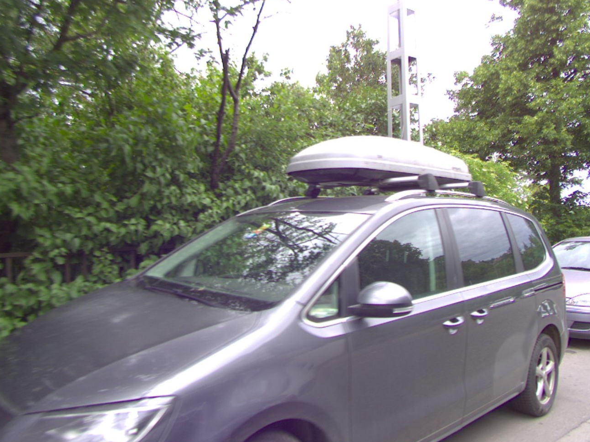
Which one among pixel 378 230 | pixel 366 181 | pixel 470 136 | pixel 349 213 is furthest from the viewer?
pixel 470 136

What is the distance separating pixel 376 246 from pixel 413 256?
17.9 inches

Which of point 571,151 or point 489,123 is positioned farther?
point 571,151

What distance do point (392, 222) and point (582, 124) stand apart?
14.5m

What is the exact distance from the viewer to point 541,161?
561 inches

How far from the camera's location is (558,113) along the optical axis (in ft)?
45.6

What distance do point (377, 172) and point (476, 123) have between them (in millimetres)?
14513

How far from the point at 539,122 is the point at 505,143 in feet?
4.76

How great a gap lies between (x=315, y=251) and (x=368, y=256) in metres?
0.67

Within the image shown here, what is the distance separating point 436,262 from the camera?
2.85 meters

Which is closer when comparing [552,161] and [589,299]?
[589,299]

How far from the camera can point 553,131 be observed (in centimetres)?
1364

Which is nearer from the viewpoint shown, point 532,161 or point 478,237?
point 478,237

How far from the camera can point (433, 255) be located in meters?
2.92

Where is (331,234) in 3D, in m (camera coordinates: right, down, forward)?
(0.19, 0.07, 2.39)

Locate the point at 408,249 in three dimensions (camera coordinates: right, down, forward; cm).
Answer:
(67, 16, 273)

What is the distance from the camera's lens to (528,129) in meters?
14.1

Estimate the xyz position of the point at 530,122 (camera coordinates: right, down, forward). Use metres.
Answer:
(6.88, -2.76, 13.77)

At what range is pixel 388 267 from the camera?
4296 millimetres

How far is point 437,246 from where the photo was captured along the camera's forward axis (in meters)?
2.85

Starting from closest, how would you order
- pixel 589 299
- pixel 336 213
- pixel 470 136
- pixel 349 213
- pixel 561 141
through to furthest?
1. pixel 336 213
2. pixel 349 213
3. pixel 589 299
4. pixel 561 141
5. pixel 470 136

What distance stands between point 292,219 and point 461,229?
3.99 feet

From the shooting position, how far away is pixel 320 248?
2.31 m
